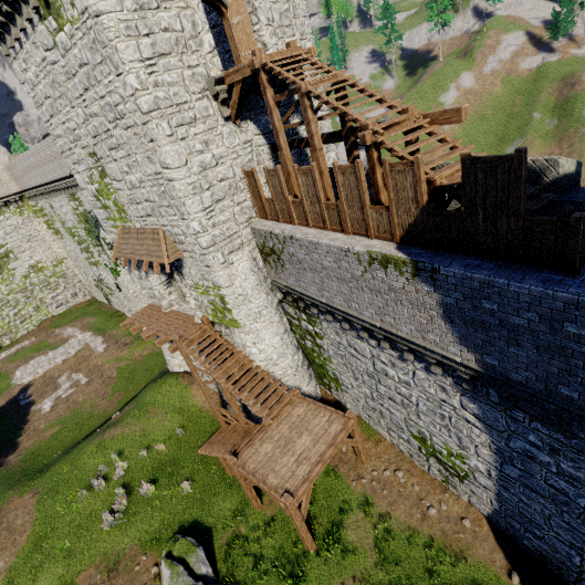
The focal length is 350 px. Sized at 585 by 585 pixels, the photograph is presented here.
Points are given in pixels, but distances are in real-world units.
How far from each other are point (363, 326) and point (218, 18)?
16.7 metres

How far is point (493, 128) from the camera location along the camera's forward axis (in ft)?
188

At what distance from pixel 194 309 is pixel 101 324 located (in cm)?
2298

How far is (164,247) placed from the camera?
1523 cm

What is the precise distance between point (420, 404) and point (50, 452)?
22.9 m

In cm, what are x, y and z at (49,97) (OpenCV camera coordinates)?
(-1065, -851, 1583)

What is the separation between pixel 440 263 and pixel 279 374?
10558 millimetres

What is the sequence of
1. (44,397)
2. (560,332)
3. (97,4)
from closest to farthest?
(560,332) < (97,4) < (44,397)

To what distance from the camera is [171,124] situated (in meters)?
12.4

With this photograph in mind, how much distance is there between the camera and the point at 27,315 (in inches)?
1506

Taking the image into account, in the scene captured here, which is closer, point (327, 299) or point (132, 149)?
point (327, 299)

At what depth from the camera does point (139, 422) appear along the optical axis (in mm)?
20610

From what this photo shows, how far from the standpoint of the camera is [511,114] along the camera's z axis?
187 feet

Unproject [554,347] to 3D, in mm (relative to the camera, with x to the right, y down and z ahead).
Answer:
(4856, 1028, 6477)

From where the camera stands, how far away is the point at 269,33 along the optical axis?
14.8 m

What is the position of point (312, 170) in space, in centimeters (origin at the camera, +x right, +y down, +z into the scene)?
(62, -373, 1095)

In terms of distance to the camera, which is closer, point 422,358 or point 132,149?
point 422,358

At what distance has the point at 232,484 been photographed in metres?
16.2

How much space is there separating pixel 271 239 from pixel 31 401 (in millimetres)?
25721

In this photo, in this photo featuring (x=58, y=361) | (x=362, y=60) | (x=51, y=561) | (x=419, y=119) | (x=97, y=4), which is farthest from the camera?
(x=362, y=60)

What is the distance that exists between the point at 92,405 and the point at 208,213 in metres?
19.5

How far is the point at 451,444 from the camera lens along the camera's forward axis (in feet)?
38.1

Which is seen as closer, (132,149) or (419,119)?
(419,119)
